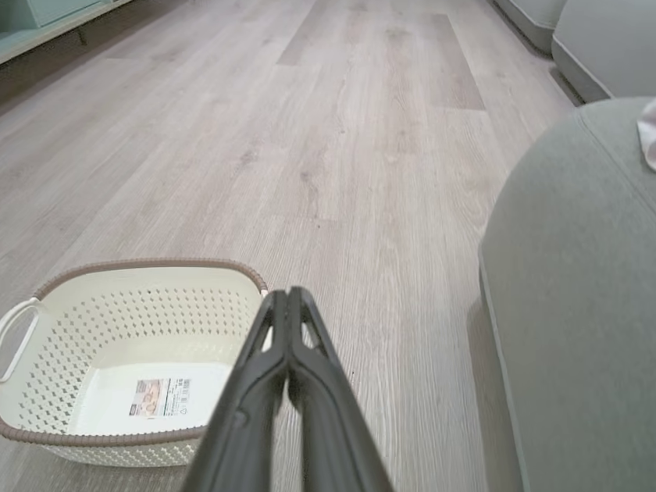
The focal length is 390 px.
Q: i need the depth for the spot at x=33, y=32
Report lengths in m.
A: 1.214
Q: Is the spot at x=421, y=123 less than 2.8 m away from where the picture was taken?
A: yes
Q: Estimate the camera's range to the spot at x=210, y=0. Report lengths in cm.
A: 245.1
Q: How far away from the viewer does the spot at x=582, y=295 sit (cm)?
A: 34.5
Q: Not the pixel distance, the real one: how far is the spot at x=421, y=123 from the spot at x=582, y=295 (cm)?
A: 94.7
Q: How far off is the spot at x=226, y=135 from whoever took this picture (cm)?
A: 110.4
